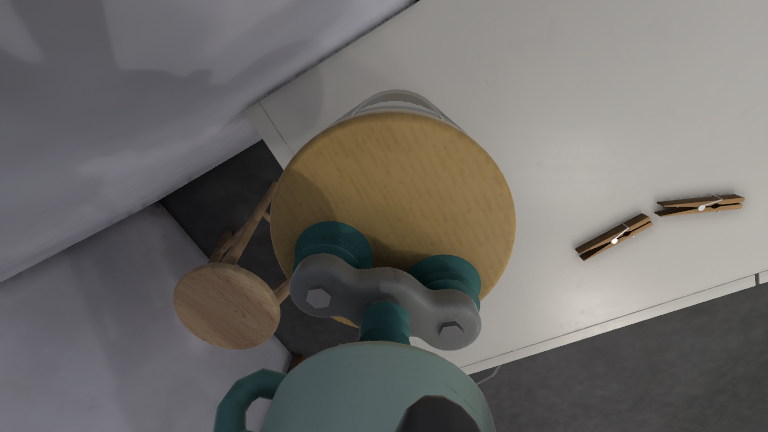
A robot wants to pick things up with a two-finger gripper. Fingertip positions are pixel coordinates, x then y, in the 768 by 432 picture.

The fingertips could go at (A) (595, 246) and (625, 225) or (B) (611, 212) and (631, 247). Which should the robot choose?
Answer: B

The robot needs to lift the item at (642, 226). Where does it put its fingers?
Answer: [[603, 224], [616, 247]]

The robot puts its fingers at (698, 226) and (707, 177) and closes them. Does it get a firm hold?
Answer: Yes

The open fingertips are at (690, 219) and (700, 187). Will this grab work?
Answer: Yes

